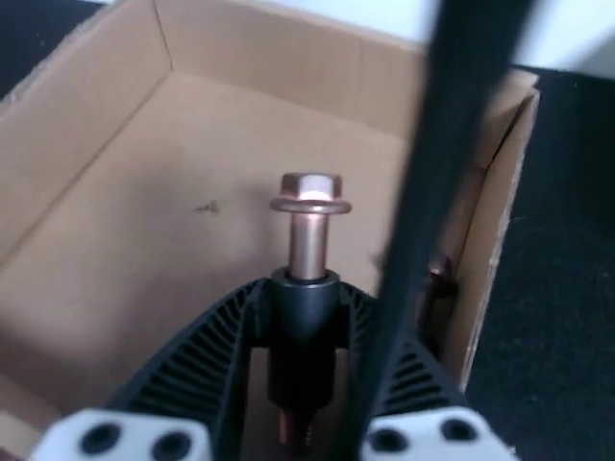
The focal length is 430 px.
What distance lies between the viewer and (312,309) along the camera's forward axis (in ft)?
0.378

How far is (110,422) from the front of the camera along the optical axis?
71 millimetres

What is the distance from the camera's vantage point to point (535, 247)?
0.770 ft

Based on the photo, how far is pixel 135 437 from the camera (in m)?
0.070

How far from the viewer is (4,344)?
202 mm

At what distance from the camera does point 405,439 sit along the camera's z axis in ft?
0.239

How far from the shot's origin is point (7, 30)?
29.2 centimetres

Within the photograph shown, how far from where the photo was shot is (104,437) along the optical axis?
7.1 cm
